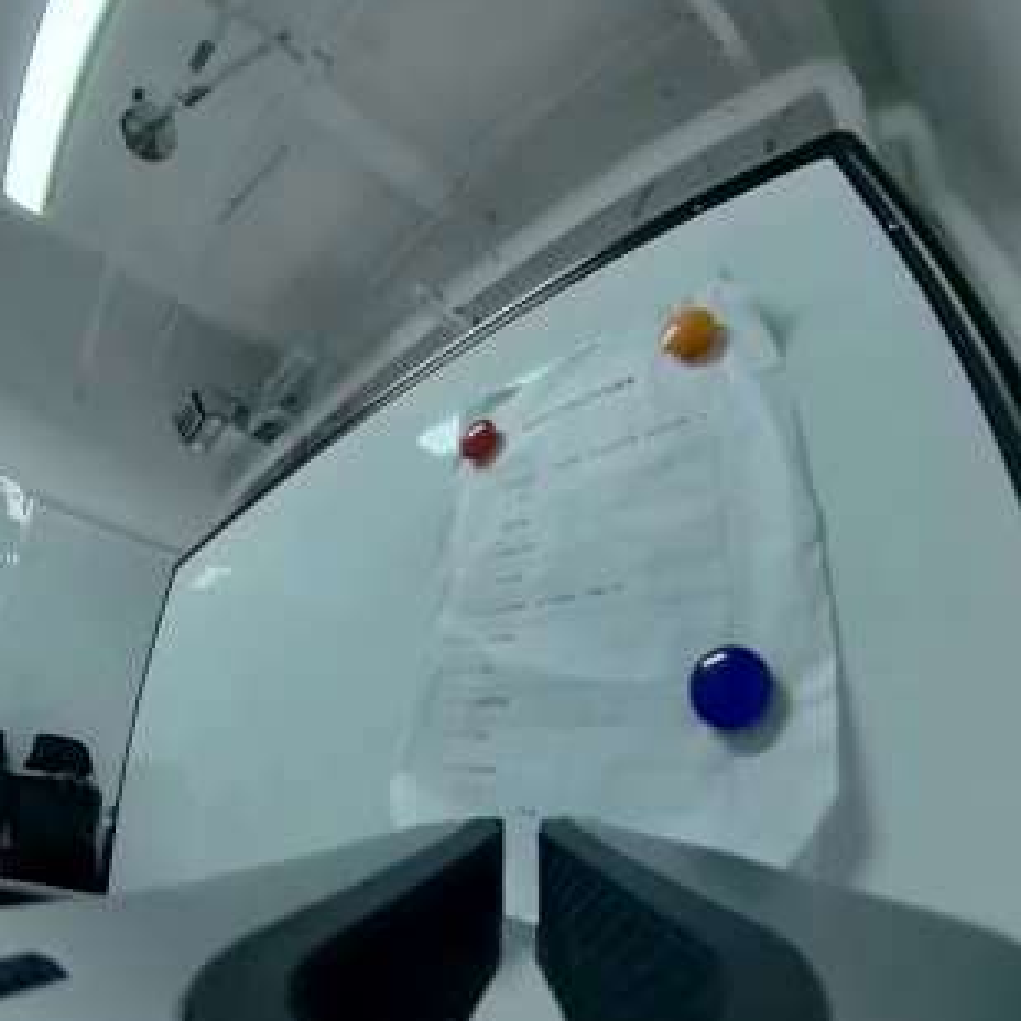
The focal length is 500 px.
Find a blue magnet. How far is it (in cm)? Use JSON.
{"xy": [731, 695], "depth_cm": 15.6}
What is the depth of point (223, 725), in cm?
47.6
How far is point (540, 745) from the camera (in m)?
0.21
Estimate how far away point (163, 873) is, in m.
0.49
